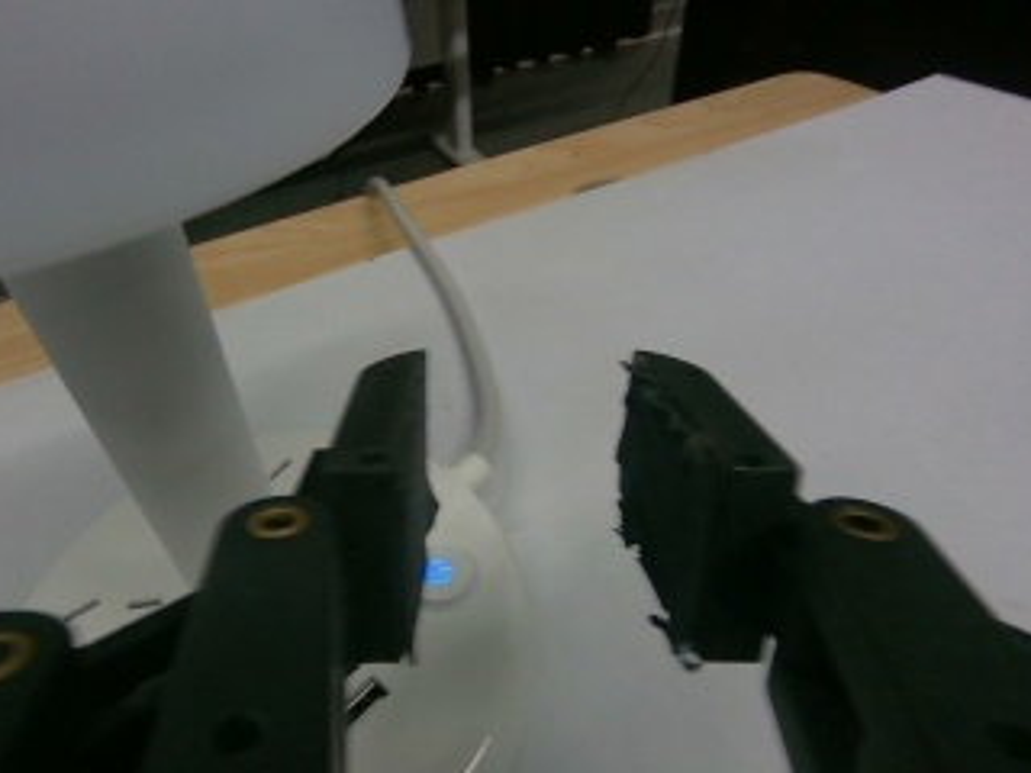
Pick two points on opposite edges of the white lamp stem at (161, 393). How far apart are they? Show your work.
Physical size ≈ 2.1 cm
Edge pixels: (97, 432), (222, 358)
Size in pixels = √((222 - 97)² + (432 - 358)²) = 145 px
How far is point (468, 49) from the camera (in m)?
1.62
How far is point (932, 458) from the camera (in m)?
0.21
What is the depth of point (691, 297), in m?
0.28
